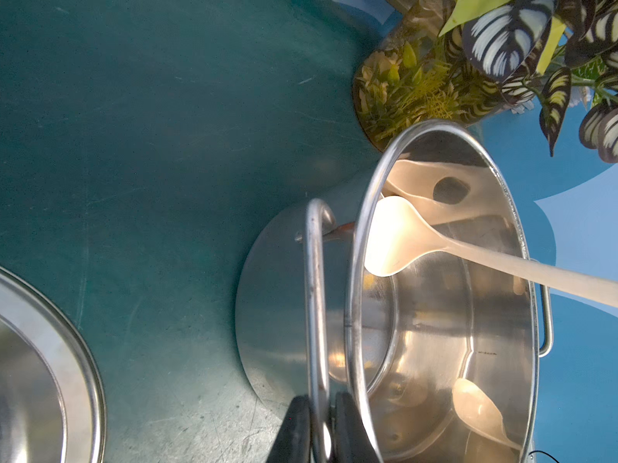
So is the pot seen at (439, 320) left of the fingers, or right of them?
right
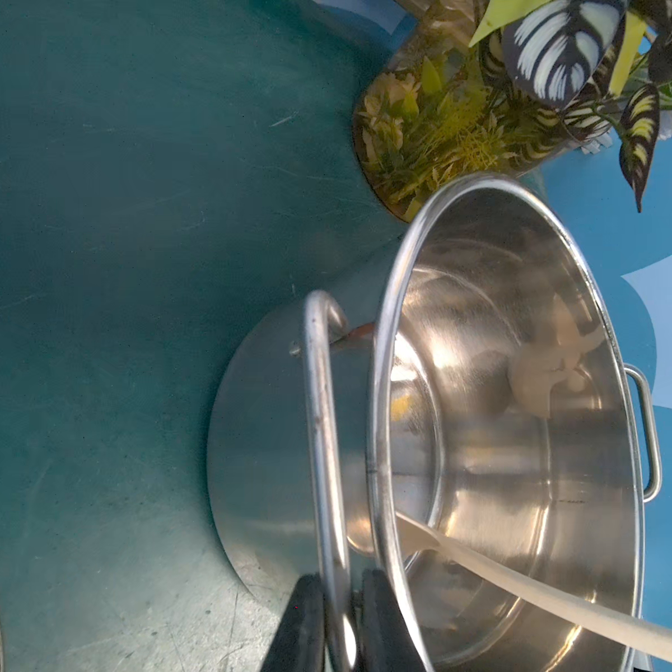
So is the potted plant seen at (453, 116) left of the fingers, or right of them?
right
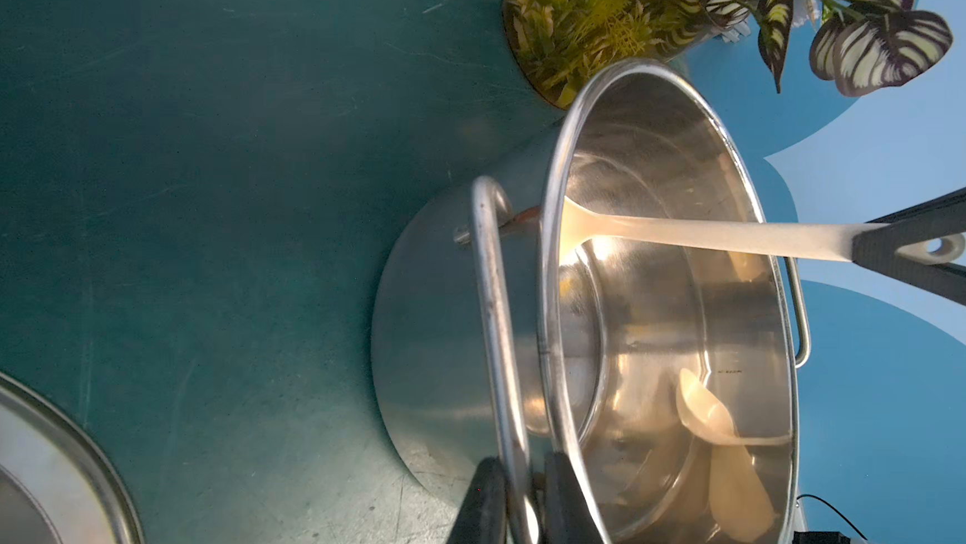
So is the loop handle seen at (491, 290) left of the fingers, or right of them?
left
